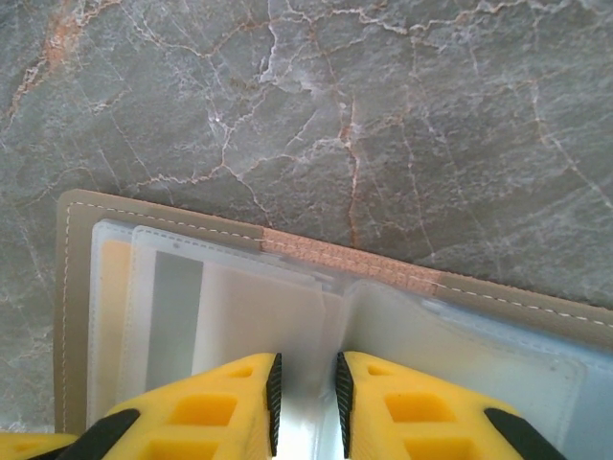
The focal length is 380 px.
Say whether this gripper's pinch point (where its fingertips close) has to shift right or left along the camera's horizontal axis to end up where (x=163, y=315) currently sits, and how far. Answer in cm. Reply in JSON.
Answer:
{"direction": "left", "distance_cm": 3.9}

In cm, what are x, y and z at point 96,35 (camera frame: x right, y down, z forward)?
(-5.7, -5.1, 9.9)

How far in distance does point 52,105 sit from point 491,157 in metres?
0.118

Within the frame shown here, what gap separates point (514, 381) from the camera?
7.8cm

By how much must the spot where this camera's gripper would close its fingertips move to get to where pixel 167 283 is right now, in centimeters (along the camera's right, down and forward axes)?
(-3.7, -2.1, 0.3)

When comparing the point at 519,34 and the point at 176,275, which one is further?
the point at 176,275

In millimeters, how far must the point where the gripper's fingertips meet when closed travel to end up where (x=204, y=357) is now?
28

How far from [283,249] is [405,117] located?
4.2 cm

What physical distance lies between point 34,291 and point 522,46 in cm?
15.3

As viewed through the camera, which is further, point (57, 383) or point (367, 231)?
point (57, 383)

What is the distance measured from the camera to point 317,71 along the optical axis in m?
0.085

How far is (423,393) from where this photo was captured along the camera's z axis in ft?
0.227

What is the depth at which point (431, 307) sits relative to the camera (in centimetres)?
8.2

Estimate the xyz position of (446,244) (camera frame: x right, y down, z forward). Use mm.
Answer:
(31, 4, 84)

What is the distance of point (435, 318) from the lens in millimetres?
81

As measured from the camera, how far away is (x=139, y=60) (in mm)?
97

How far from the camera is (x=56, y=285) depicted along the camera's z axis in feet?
0.378

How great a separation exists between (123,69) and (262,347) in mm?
81

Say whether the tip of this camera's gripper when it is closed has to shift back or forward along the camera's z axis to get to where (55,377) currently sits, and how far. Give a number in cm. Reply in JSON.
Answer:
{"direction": "forward", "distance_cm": 3.0}

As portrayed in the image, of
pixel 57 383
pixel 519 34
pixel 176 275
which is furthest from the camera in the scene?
pixel 57 383

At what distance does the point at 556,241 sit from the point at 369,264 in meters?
0.039

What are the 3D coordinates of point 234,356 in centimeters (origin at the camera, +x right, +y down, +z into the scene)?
(-1.9, 3.3, 9.4)

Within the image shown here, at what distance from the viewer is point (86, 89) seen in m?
0.103

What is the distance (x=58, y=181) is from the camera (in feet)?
0.365

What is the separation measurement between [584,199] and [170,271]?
95 millimetres

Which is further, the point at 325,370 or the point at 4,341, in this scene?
the point at 4,341

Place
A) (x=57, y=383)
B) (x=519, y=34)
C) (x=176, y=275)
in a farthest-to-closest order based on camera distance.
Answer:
(x=57, y=383), (x=176, y=275), (x=519, y=34)
